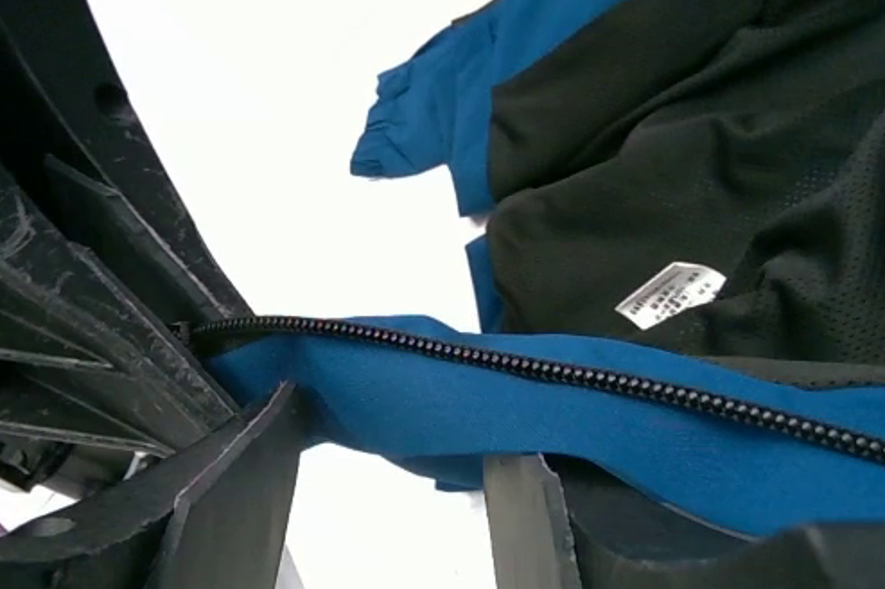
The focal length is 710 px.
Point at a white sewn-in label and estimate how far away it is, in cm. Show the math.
Location: (670, 293)
Edge pixels: (620, 313), (715, 271)
Size in the image = √((715 − 620)² + (313 − 271)²) = 104 px
Physical size ≈ 3.9 cm
Distance from the camera = focal length × physical size / size in the image = 710 × 3.9 / 104 = 26.6 cm
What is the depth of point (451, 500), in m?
0.32
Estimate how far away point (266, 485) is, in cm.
11.8
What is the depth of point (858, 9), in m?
0.29
